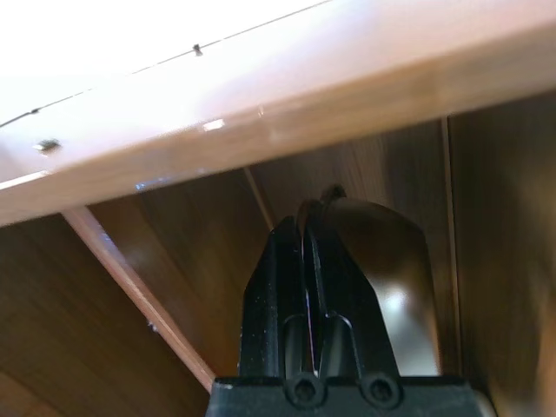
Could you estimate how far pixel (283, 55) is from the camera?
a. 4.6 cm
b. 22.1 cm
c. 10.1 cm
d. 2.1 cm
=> c
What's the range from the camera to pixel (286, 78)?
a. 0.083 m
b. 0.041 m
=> a
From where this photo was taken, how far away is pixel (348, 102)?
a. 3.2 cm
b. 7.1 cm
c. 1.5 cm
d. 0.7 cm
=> b
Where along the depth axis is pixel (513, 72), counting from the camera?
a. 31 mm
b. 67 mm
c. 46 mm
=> b
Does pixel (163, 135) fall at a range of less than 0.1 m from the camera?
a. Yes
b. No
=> a
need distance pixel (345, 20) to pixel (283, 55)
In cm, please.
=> 2.9 cm
